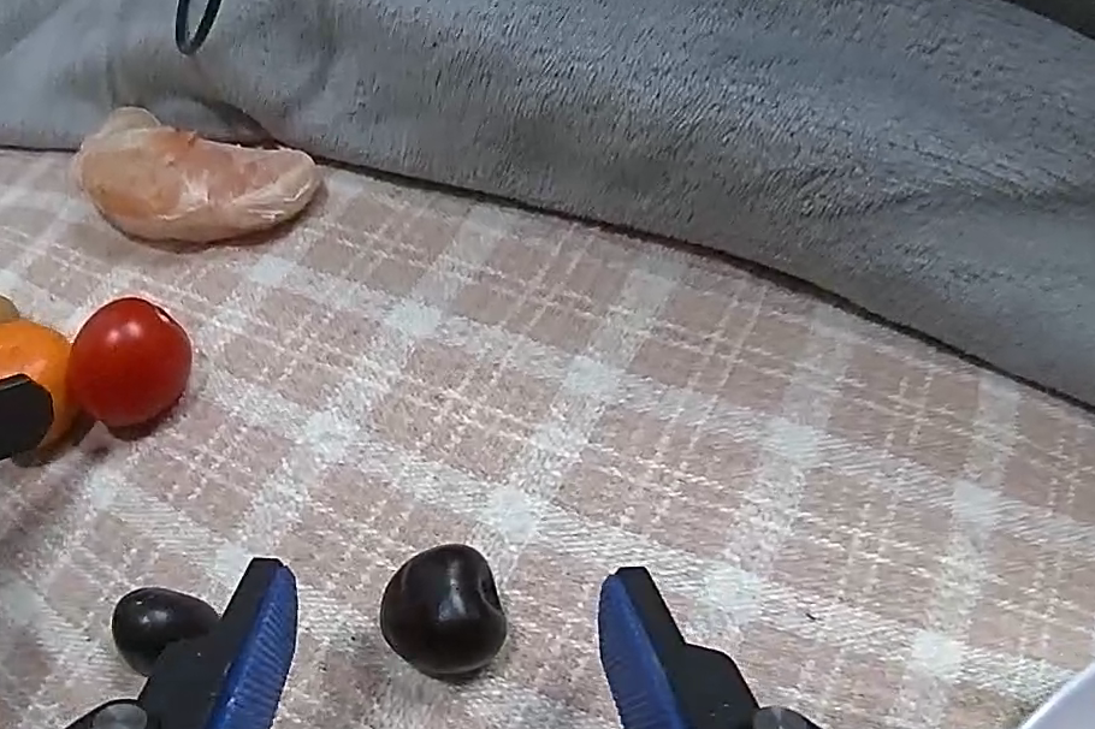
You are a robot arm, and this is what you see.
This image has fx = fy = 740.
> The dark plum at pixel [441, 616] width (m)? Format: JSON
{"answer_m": 0.023}
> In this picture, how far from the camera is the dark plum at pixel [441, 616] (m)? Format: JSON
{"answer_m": 0.130}
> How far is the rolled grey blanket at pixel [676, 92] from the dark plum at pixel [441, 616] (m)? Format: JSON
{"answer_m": 0.126}
